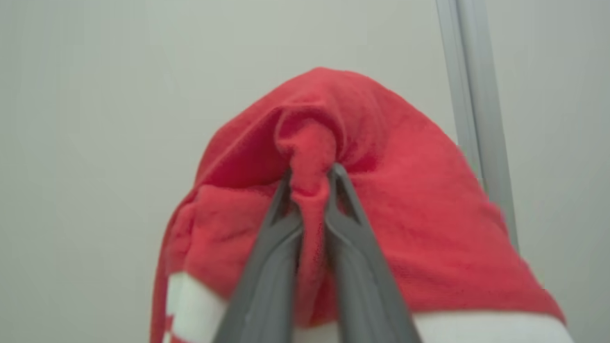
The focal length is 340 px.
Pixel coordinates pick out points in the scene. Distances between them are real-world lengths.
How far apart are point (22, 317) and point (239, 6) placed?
517 millimetres

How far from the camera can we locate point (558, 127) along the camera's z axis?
46.8 centimetres

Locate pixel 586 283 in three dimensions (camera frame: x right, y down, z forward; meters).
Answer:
(0.420, 0.169, 0.483)

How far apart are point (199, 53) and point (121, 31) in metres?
0.11

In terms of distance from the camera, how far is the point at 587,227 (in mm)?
478

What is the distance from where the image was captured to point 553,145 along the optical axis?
18.47 inches

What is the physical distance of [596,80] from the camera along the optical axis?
463mm

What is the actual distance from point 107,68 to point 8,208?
23.1 cm

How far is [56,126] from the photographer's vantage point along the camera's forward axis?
465 millimetres

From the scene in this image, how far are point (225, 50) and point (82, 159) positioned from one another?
0.24 m

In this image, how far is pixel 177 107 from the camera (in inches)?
18.34

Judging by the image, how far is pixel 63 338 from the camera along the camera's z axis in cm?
47.6

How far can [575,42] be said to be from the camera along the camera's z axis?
461mm

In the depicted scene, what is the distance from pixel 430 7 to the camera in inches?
18.28

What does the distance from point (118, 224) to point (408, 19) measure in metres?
0.49

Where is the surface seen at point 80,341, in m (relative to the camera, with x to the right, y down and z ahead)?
(-0.302, 0.231, 0.477)

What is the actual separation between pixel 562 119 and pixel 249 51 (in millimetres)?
461

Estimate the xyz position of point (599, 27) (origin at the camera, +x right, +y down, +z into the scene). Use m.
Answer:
(0.438, -0.214, 0.459)
